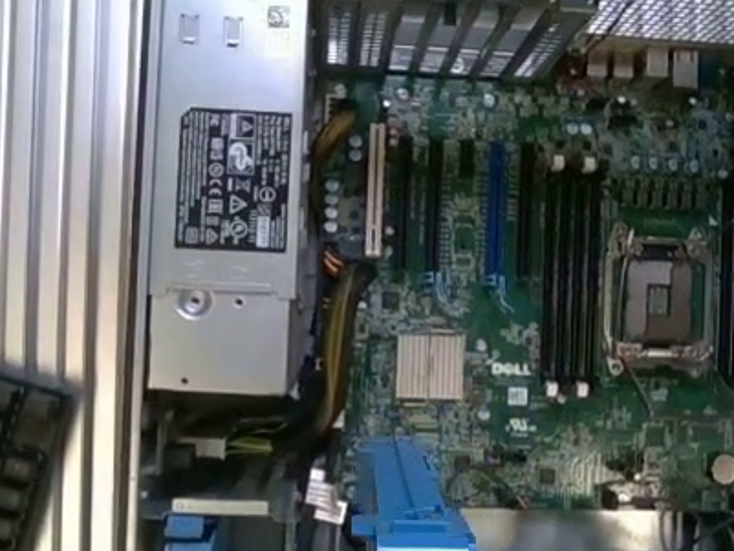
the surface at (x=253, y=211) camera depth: 329 mm
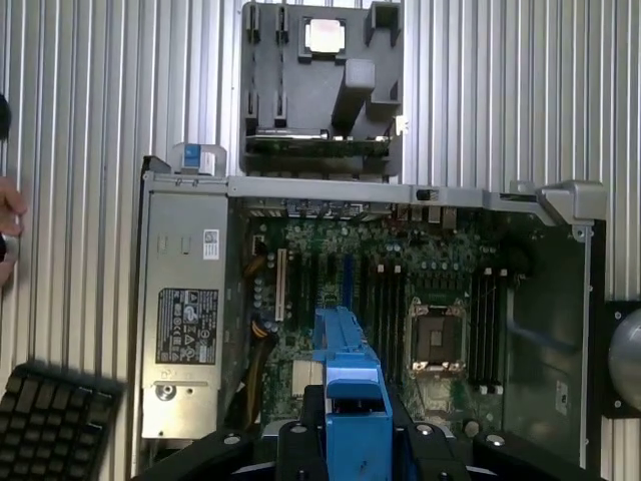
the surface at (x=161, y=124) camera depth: 495 mm
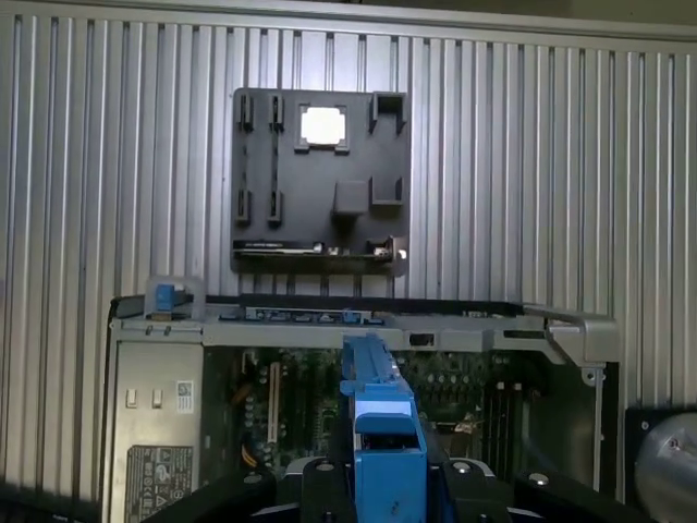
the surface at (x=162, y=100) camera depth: 500 mm
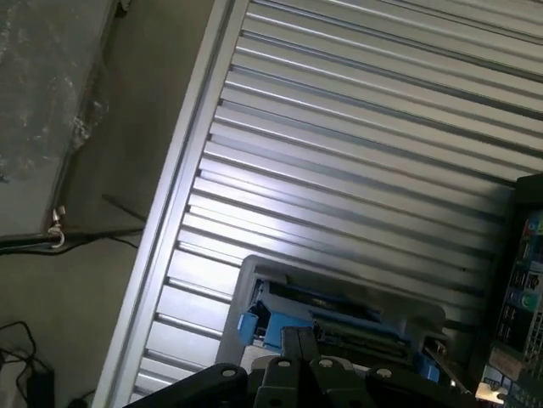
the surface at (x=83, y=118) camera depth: 1114 mm
